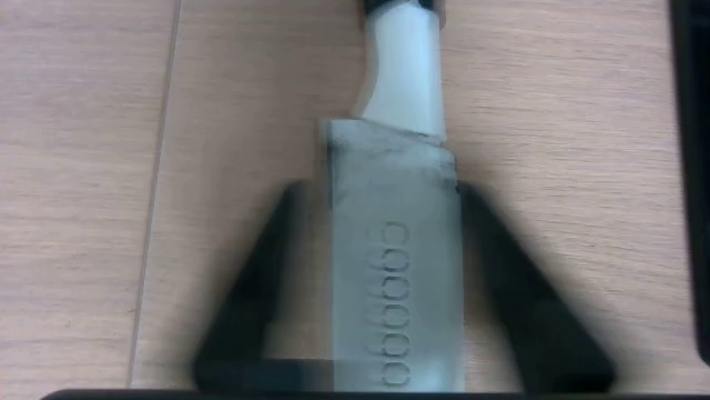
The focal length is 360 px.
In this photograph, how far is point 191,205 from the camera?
157 millimetres

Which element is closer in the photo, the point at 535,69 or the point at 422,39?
the point at 422,39

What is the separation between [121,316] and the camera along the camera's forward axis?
148 mm

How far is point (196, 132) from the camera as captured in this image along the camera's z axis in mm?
163

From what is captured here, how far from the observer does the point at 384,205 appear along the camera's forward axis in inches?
4.52

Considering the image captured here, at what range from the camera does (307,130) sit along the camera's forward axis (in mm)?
161

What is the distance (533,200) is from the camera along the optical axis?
0.532 feet

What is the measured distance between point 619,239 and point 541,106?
0.07 metres

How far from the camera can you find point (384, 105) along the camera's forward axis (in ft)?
0.41

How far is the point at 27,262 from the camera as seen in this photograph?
150 mm

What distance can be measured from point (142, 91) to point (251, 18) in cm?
6.1

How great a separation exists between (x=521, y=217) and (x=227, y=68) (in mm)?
150

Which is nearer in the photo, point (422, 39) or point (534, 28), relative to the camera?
point (422, 39)

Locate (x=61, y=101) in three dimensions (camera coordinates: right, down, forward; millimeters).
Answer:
(-133, -44, 164)

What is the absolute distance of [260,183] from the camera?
15.8 cm

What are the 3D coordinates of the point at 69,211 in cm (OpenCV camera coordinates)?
(-12.3, 0.6, 15.5)

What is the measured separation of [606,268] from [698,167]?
6.6cm

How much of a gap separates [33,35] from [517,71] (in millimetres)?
230

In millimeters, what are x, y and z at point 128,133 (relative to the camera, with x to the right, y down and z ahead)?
(-102, -29, 163)

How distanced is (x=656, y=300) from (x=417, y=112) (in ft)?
0.45
